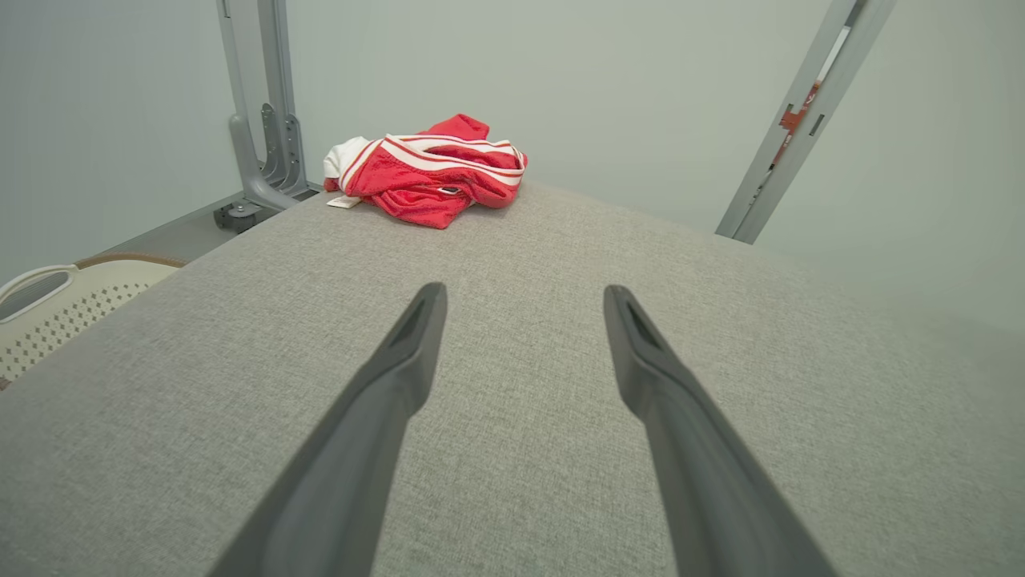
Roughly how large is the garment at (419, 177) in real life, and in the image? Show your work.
Actual span: about 19.2 cm
Opposite edges: (346, 194), (524, 155)
Span in pixels = sqrt((524 - 346)^2 + (194 - 155)^2) = 182 px
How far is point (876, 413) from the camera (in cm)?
25.0
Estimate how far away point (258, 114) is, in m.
0.846
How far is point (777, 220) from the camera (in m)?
0.716
